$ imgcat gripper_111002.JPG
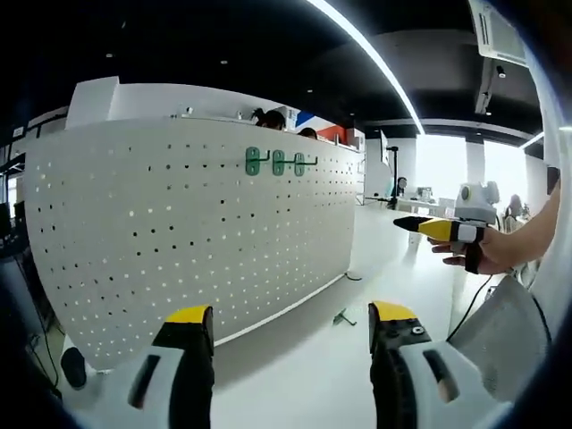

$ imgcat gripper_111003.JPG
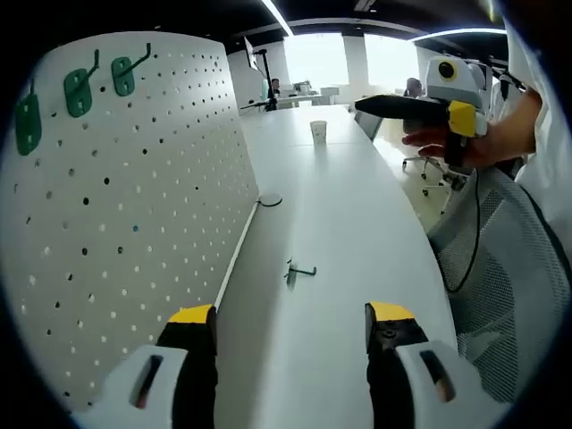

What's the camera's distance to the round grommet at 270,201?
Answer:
44.0 centimeters
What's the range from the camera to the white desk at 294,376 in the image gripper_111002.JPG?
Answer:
22.0 centimeters
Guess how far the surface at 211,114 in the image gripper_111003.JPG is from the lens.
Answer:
23.8 centimeters
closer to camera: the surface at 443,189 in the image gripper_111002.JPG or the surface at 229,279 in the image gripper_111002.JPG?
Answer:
The surface at 229,279 in the image gripper_111002.JPG
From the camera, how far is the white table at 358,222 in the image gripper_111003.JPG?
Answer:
34.6 centimeters
